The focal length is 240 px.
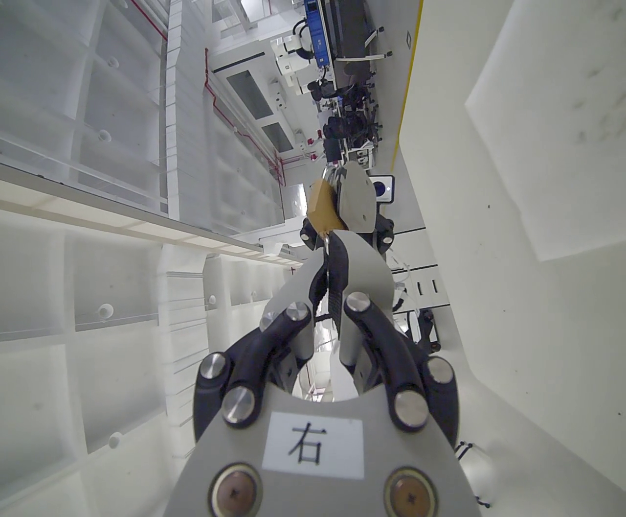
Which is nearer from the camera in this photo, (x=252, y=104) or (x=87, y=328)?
(x=87, y=328)

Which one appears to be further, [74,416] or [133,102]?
[133,102]

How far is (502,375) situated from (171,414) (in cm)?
361.9

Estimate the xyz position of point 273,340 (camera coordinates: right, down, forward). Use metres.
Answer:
(-0.014, 0.031, 0.078)

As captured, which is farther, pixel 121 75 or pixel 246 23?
pixel 246 23

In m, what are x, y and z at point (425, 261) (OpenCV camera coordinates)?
(1.065, 0.137, 2.231)

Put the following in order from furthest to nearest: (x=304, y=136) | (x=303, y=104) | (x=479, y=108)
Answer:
(x=304, y=136) → (x=303, y=104) → (x=479, y=108)

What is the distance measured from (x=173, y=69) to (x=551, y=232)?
4.877 metres

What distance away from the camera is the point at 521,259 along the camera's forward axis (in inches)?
9.86

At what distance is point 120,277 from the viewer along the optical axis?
8.364ft

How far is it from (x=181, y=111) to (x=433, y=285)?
4.197 m

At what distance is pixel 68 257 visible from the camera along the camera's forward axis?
2.100m

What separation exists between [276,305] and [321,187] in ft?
0.313

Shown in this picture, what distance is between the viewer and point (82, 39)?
7.979 ft

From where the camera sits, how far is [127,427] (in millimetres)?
2306

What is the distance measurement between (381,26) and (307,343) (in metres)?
3.638

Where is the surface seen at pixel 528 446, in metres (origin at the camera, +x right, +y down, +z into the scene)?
(1.519, 1.420, 1.489)

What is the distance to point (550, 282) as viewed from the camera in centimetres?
21.4

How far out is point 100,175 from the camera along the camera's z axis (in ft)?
8.254

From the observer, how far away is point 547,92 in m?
0.162

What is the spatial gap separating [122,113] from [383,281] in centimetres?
424.4

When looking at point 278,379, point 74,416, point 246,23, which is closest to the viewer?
point 278,379

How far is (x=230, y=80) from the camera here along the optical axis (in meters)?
4.714
